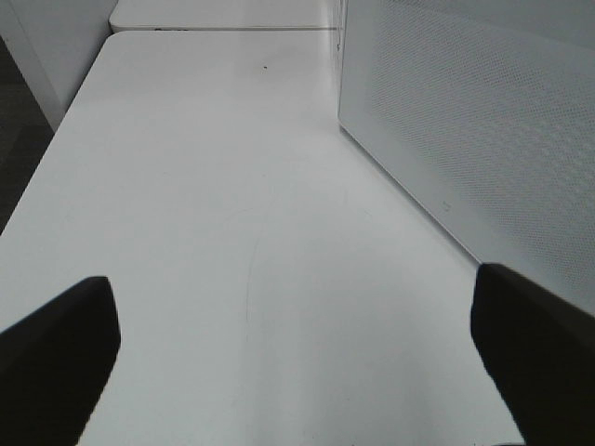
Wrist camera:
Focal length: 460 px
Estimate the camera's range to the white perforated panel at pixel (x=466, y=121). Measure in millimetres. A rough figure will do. approx. 352 mm
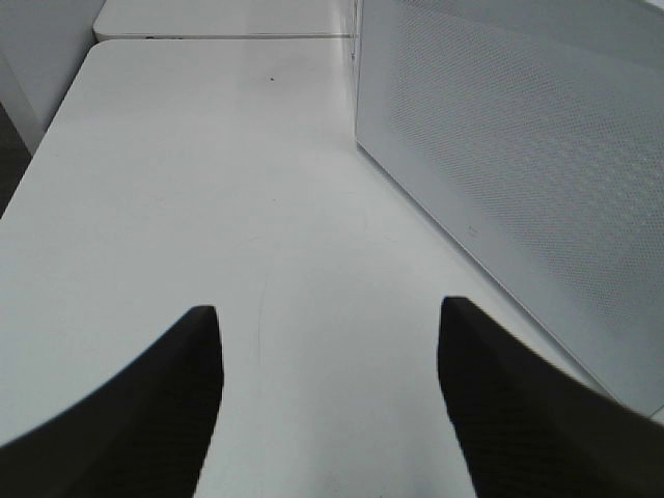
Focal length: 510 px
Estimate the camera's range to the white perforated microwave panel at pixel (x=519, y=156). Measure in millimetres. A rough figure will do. approx. 340 mm
